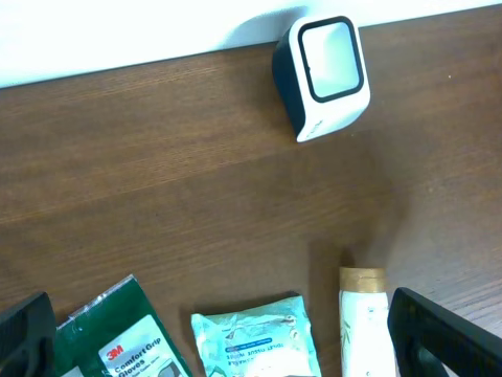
Along the hand's own axes, what displacement gets it to the white tube at <367, 351>? Say it as you would aloud.
Six inches right; nine inches down; seven inches forward.
